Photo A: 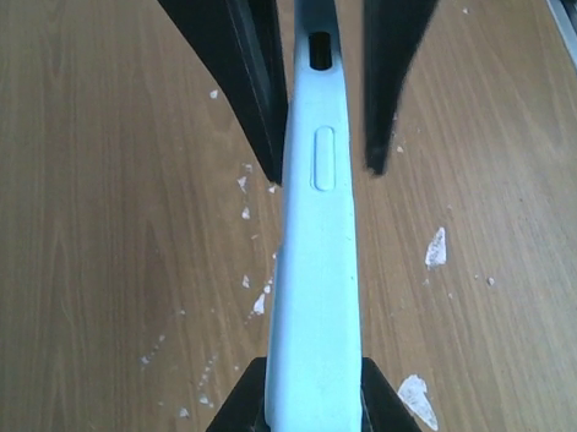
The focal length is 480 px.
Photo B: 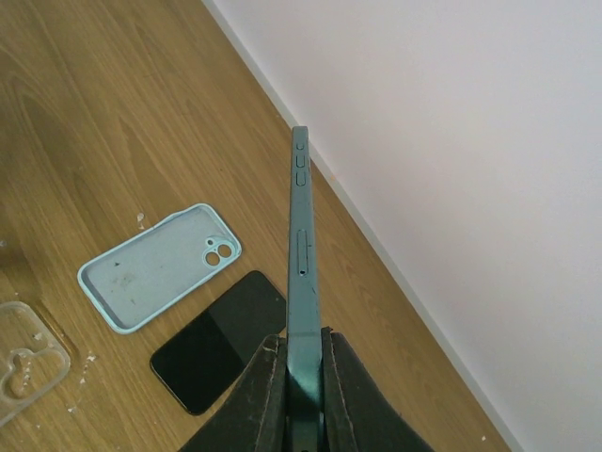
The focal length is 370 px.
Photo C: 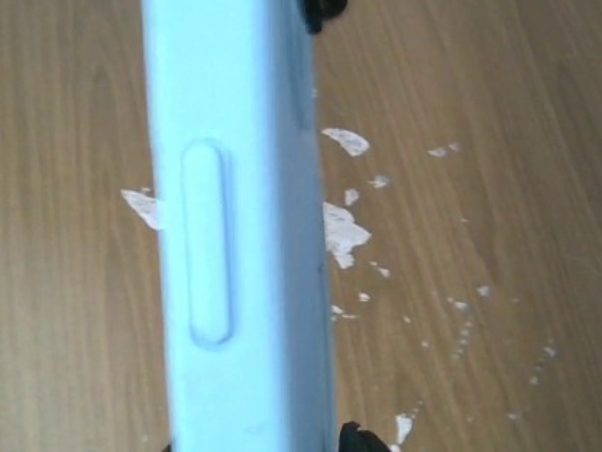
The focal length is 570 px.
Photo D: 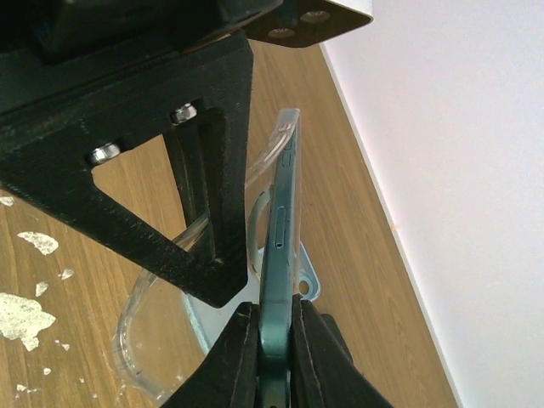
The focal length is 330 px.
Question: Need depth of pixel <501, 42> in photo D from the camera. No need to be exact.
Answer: about 38 centimetres

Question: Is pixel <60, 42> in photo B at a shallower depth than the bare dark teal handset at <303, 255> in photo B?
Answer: nope

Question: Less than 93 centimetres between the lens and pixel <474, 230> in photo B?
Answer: yep

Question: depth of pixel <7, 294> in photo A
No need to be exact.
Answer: about 36 centimetres

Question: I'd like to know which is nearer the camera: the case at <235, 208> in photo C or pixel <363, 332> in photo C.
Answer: the case at <235, 208> in photo C

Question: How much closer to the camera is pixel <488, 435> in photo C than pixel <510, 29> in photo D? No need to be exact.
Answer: 10 centimetres

